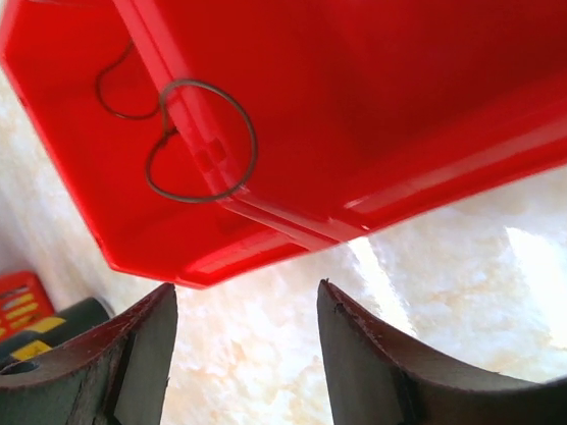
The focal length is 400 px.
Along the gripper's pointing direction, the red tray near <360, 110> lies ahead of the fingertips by 3 inches.
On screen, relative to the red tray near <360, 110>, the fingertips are lower.
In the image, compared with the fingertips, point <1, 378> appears lower.
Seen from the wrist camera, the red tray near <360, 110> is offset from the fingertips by 2 inches right.
